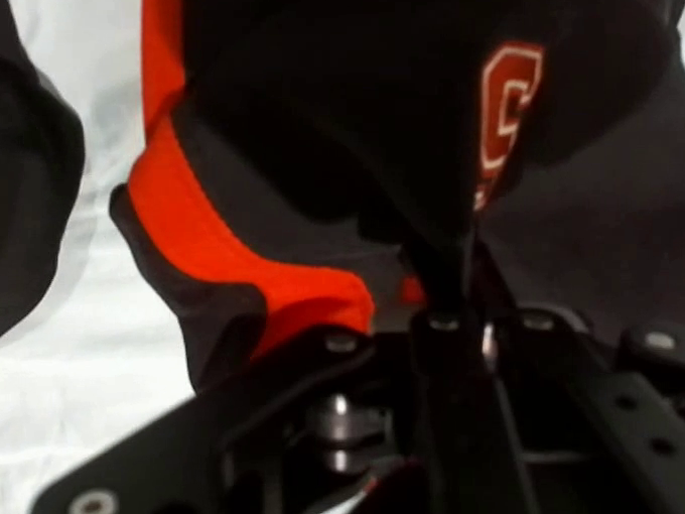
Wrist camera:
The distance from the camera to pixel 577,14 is 6.5 inches.
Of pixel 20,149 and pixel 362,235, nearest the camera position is pixel 362,235.
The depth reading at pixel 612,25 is 6.6 inches.
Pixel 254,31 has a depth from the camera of 6.8 inches.
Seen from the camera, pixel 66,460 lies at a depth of 19.7 inches.
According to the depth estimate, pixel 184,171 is 7.0 inches from the camera.
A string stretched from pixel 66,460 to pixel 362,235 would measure 16.1 inches.
